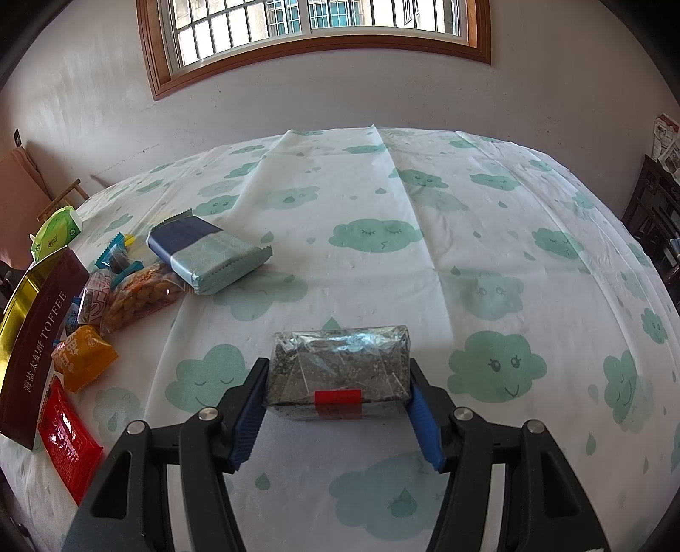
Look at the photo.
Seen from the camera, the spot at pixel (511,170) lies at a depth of 28 cm.
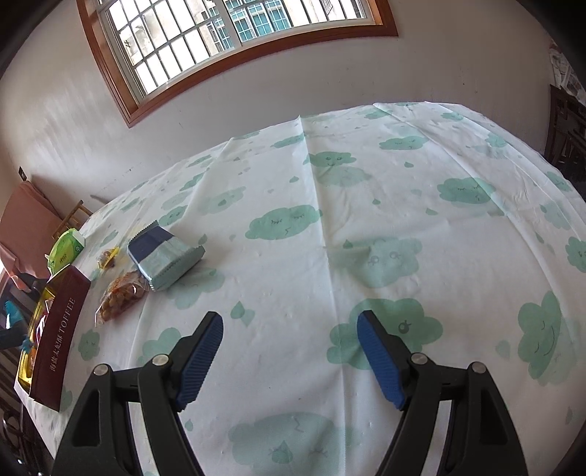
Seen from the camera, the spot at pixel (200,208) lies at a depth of 27 cm.
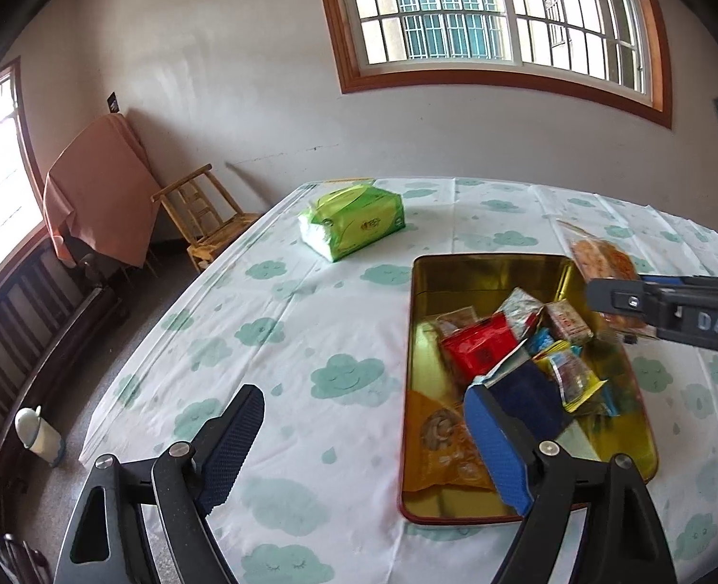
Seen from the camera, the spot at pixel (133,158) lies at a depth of 145 cm.
